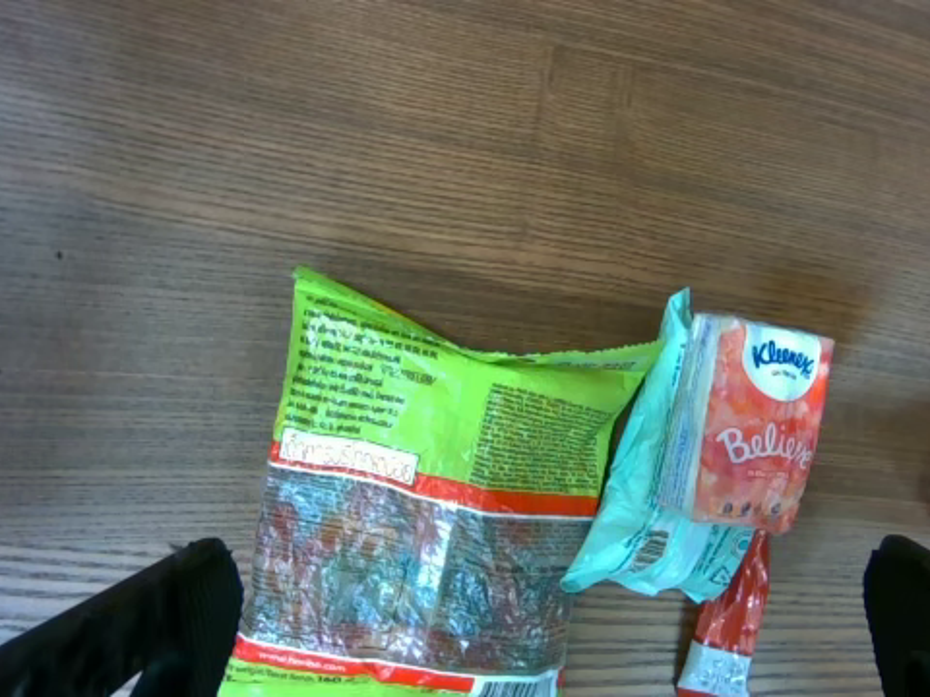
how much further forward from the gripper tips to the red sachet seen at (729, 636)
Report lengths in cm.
12.7
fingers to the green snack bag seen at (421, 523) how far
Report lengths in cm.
14.9
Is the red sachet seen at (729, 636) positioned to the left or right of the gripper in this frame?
right
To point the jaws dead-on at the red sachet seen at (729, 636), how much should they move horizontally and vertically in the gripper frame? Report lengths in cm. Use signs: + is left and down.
(-7.9, 17.0)
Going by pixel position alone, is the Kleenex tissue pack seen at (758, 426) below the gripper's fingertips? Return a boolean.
false
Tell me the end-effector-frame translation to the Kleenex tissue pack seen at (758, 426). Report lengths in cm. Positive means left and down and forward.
(-7.1, 4.8, 11.3)
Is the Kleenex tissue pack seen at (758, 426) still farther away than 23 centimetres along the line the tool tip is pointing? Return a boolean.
false
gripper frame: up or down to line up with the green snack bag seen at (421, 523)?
down
